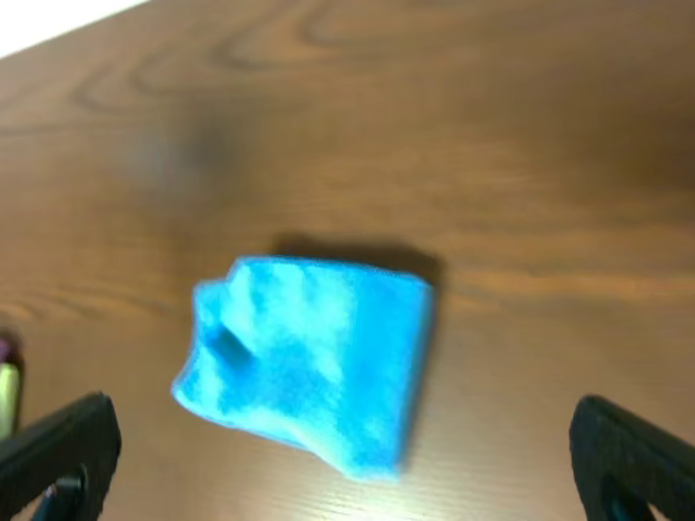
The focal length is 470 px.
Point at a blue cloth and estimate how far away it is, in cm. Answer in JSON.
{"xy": [301, 369], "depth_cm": 29.0}
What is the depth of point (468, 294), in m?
0.298
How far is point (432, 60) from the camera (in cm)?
34.8
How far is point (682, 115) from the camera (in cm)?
27.0
